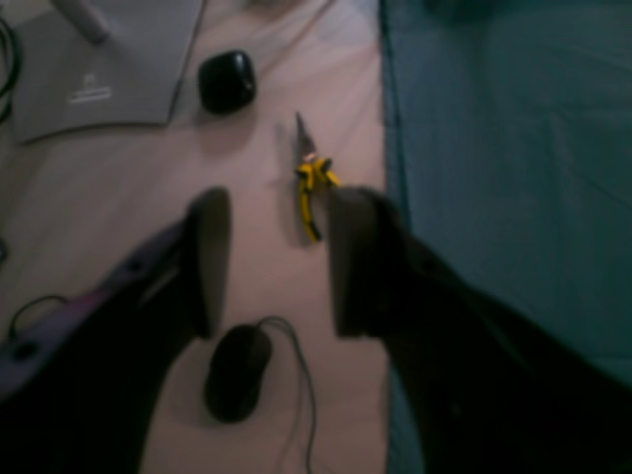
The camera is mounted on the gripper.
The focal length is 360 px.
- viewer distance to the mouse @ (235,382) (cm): 36.7
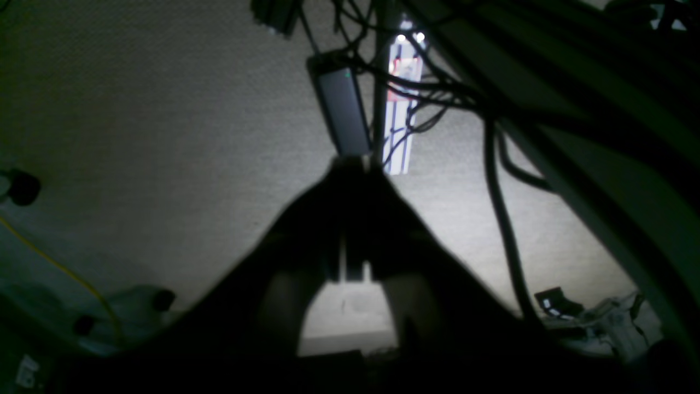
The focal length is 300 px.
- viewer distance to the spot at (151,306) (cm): 120.0
